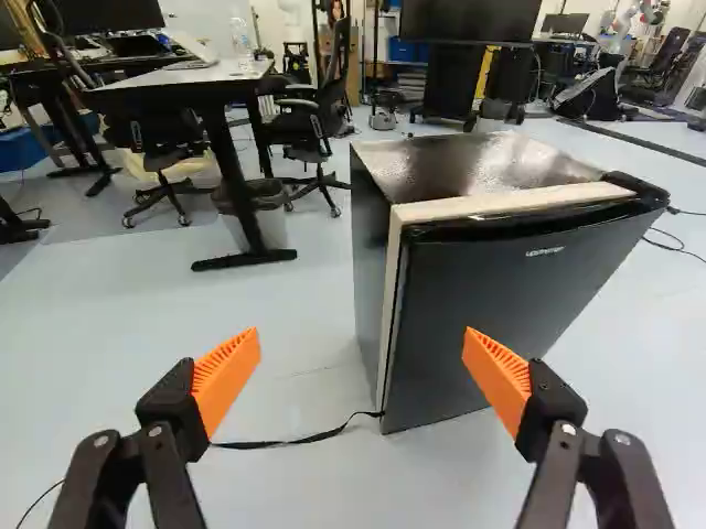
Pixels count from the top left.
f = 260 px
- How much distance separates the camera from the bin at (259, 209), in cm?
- 133.4 cm
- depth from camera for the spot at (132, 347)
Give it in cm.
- 110.3 cm
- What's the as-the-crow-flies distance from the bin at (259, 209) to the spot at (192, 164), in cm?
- 144.8 cm
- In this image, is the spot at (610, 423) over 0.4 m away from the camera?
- yes
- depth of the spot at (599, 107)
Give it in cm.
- 418.0 cm
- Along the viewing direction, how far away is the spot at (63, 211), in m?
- 1.979 m
